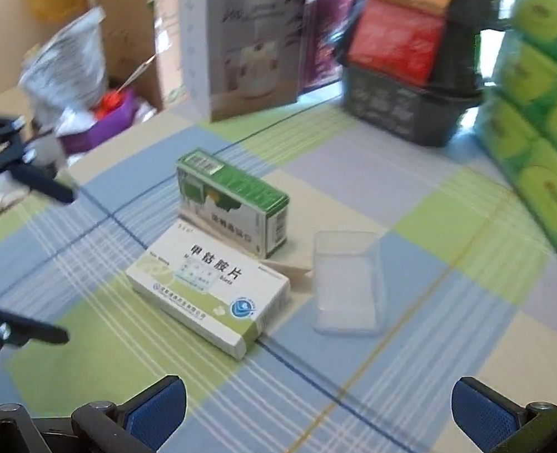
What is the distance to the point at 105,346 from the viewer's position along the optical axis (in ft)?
0.982

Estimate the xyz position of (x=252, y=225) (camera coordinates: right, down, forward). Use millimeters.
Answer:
(-22, -1, 348)

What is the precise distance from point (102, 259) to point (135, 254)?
0.033m

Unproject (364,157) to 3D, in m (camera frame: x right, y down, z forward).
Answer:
(0.101, -0.084, 0.487)

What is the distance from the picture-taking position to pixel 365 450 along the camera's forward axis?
0.244 metres

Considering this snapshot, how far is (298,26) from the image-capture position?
1.622 feet

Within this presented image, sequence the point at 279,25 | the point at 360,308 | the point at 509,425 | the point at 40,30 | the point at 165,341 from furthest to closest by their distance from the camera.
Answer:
the point at 40,30
the point at 279,25
the point at 360,308
the point at 165,341
the point at 509,425

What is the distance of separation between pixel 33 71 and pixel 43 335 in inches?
41.19

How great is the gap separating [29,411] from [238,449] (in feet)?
0.539

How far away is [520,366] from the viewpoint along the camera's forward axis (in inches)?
11.23

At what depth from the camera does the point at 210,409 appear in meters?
0.266

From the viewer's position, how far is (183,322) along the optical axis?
30.7cm

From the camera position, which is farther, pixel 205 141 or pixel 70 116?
pixel 70 116

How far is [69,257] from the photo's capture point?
0.366 meters

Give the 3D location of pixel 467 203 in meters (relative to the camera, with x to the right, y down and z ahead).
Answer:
(0.209, -0.030, 0.433)

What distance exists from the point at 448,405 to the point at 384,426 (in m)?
0.052

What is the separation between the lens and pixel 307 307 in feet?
1.081

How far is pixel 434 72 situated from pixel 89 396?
46.9cm

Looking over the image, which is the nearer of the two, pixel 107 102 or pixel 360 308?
pixel 360 308

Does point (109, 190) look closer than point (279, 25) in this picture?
Yes

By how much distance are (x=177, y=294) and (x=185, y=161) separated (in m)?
0.134

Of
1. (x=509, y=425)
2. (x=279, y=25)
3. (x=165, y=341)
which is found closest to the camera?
(x=509, y=425)

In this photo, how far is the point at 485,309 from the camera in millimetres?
328
